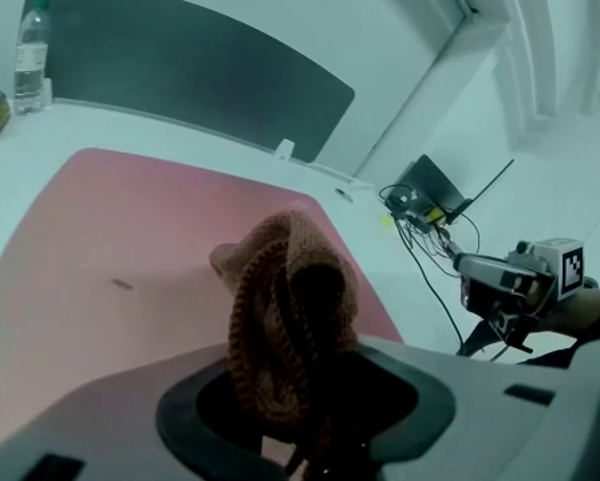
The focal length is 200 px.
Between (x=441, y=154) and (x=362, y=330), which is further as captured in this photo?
(x=441, y=154)

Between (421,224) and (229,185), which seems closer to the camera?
(229,185)

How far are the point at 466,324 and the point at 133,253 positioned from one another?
0.672 metres

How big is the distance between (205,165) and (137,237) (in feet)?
0.658

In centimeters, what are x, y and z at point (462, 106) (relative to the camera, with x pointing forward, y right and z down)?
(61.2, 67.6, -56.3)

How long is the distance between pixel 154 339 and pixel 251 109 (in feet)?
1.537

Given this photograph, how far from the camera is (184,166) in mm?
289

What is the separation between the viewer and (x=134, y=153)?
250 mm

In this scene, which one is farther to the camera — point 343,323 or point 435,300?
point 435,300

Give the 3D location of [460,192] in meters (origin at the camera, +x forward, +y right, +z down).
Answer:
(1.001, 0.954, -0.290)

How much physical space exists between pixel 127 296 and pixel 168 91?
0.417 metres

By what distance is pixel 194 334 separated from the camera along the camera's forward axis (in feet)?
0.463

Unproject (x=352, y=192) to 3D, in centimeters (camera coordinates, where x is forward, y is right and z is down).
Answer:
(64.5, 17.4, -16.0)

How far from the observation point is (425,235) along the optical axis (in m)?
0.780

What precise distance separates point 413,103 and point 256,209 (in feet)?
3.082

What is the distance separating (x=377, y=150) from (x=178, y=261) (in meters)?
0.995

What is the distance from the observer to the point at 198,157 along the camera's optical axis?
33.1 cm

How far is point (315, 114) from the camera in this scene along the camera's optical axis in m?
0.463

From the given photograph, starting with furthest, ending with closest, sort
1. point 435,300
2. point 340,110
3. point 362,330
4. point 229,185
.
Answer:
point 340,110
point 435,300
point 229,185
point 362,330

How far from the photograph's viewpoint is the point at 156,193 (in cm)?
22.1

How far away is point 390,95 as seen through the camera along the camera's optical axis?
724 mm

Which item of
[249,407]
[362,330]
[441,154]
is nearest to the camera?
[249,407]

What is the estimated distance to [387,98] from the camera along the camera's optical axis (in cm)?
73.1
